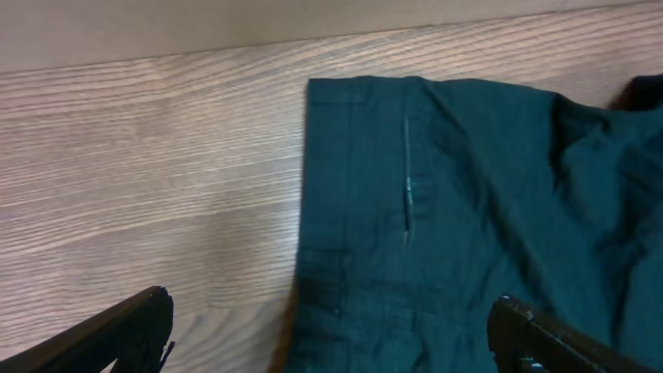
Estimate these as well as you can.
Lateral offset direction of the black garment @ (484, 182) relative to the TCP: left or right?
Answer: Going by the photo, right.
